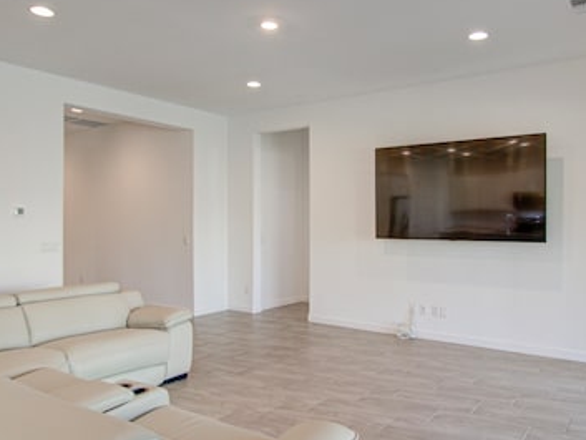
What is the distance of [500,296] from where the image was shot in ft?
15.7

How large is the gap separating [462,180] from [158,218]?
4.32 meters

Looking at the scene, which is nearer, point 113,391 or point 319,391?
point 113,391

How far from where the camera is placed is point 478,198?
15.4 ft

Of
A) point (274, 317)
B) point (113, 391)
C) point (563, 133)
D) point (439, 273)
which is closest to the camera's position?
point (113, 391)

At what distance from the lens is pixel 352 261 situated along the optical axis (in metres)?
5.99

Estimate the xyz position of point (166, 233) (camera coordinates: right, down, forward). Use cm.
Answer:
(-173, 19, 713)

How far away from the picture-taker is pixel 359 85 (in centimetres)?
545

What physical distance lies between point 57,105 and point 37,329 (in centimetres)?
256

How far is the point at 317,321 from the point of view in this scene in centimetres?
631

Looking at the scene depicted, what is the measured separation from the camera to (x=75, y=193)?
329 inches

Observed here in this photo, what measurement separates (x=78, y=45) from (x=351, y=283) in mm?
3737

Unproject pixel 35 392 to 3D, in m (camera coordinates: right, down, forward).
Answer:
(-0.77, 0.52, 1.58)

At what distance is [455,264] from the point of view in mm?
5097

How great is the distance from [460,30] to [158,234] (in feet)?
16.4

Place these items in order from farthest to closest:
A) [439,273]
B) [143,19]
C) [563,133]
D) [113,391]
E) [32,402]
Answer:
[439,273] > [563,133] > [143,19] > [113,391] > [32,402]

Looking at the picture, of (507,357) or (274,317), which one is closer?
(507,357)

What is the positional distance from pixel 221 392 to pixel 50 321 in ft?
4.55

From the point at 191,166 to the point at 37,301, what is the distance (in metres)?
3.20

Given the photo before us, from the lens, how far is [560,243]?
4424mm

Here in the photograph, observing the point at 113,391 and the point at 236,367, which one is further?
the point at 236,367

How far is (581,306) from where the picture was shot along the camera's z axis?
14.1 feet

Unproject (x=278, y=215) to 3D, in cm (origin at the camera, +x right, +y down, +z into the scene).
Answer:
(-19, -7, 747)
